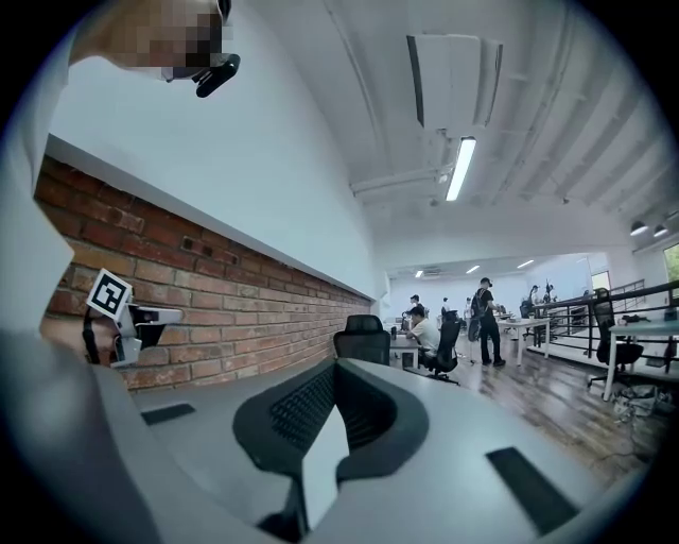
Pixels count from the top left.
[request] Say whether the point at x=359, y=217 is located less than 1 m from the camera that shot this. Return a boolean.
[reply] False
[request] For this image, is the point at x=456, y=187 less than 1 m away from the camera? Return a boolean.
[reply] False
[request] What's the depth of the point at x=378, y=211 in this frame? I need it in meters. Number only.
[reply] 2.86
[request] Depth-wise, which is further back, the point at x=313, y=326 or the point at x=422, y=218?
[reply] point at x=422, y=218
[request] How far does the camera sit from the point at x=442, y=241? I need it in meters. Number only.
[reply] 2.79
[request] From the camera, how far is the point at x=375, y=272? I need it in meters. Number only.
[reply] 3.15
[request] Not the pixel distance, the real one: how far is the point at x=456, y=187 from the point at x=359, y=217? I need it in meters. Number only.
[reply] 1.50
